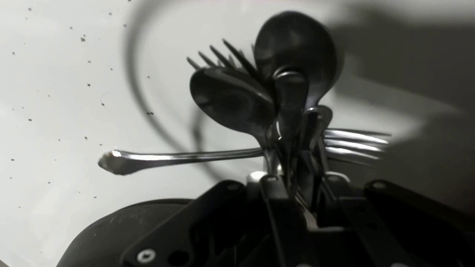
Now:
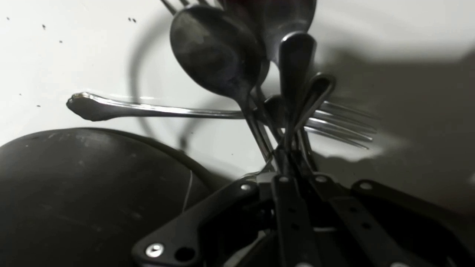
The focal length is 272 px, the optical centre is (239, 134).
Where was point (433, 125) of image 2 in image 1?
[448, 126]
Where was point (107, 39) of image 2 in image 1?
[137, 133]
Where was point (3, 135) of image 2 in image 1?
[74, 225]
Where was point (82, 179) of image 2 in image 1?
hidden
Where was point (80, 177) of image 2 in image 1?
hidden
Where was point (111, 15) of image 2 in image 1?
[137, 115]
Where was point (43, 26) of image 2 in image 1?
[88, 136]
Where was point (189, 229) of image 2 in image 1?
on the gripper
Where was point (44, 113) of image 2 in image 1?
[101, 200]
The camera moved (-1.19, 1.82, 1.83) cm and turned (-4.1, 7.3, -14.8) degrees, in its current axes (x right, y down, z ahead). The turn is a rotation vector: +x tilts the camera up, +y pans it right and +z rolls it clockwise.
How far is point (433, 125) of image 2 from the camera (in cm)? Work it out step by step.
Match in image 1: (448, 126)
Lens distortion: small
Corrected for the turn = (448, 126) rotated by (4.1, -7.3, 14.8) degrees = (396, 153)
Parallax in x = 396 - 433 = -37 px
Pixels from centre = 396 - 239 = 157 px
Depth = (focal length · move right - pixels from centre · move ahead) / parallax = (272 · (-1.19) - 157 · 1.83) / (-37) = (-323.68 - 287.31) / (-37) = -610.99 / (-37) = 16.5 cm
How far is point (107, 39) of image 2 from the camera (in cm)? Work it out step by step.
Match in image 1: (137, 133)
Lens distortion: small
Corrected for the turn = (137, 133) rotated by (4.1, -7.3, 14.8) degrees = (101, 81)
Parallax in y = 81 - 39 = 42 px
Pixels from centre = 81 - 134 = -53 px
Depth = (focal length · move down - pixels from centre · move ahead) / parallax = (272 · 1.82 - (-53) · 1.83) / 42 = (495.04 - (-96.99)) / 42 = 592.03 / 42 = 14.1 cm
